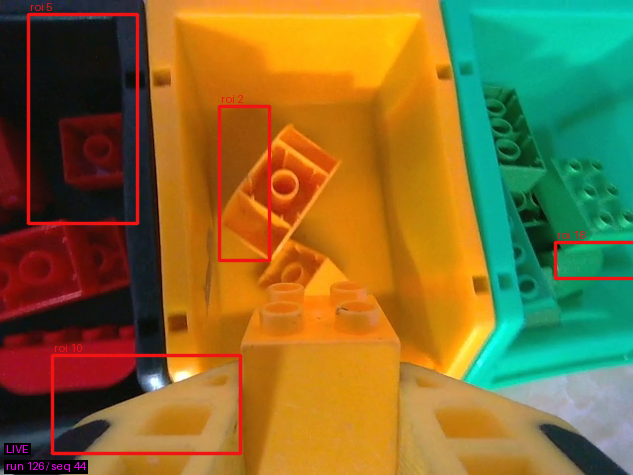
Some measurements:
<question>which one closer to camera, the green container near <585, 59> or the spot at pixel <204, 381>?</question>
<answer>spot at pixel <204, 381></answer>
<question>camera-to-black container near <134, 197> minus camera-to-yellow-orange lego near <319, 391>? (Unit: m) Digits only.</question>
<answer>0.063</answer>
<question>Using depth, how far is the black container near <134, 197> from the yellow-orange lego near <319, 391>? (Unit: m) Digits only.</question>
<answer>0.100</answer>
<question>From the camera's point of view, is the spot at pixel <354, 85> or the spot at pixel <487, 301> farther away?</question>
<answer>spot at pixel <354, 85></answer>
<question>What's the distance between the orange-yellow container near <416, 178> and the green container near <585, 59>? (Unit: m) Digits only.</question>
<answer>0.122</answer>
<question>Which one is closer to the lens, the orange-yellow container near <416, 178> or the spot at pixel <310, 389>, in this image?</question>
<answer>spot at pixel <310, 389></answer>
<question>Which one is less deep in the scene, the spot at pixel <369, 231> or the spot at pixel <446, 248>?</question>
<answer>spot at pixel <446, 248></answer>
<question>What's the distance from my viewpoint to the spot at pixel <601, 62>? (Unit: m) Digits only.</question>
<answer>0.206</answer>
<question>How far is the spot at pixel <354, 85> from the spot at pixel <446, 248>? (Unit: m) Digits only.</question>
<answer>0.106</answer>
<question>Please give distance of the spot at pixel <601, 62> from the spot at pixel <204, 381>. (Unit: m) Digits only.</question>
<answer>0.250</answer>
